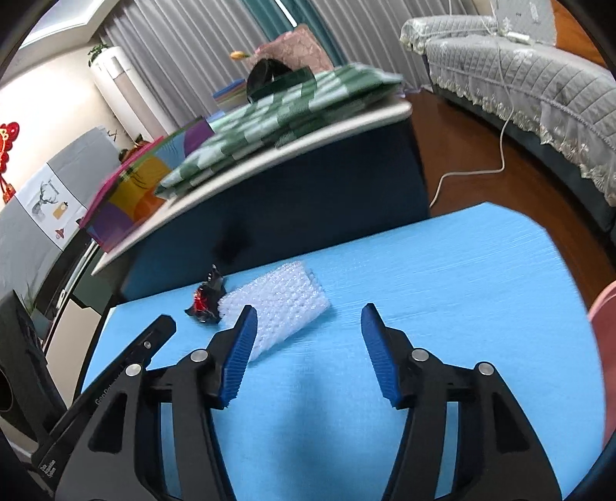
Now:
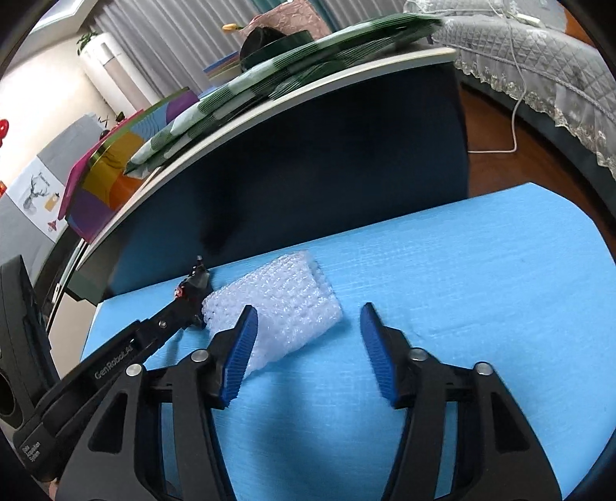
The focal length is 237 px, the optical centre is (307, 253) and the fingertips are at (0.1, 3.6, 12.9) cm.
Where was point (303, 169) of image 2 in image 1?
[299, 200]
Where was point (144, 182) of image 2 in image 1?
[167, 202]
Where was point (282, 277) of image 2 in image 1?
[285, 278]
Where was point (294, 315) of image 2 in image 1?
[295, 305]
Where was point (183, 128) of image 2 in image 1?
[208, 163]
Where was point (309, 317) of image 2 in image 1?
[306, 306]
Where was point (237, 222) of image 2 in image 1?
[247, 238]
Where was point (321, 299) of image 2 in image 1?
[315, 292]
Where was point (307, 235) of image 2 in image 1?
[303, 249]
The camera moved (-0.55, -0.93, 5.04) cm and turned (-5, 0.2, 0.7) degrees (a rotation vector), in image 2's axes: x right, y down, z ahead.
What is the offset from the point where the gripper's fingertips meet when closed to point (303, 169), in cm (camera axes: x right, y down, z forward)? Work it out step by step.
Same point in image 1: (299, 200)
Lens distortion: too large to triangulate
Estimated depth ≈ 13.1 cm
Right of the camera ≈ -0.3 cm
Down from the camera ≈ -4.8 cm
Offset = (right, down, depth) - fingertips = (-0.3, -4.8, 13.1) - (0.1, 3.6, 12.9) = (-0.4, -8.4, 0.2) cm
Would the fingertips close on that exact spot? no
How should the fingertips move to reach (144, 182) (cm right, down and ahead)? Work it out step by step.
Same point in image 1: (167, 202)
Lens distortion: too large to triangulate
Estimated depth ≈ 20.9 cm
Right of the camera ≈ -18.2 cm
Down from the camera ≈ -7.9 cm
Offset = (right, down, depth) - fingertips = (-18.2, -7.9, 20.9) - (0.1, 3.6, 12.9) = (-18.3, -11.5, 8.0) cm
Would the fingertips close on that exact spot? no
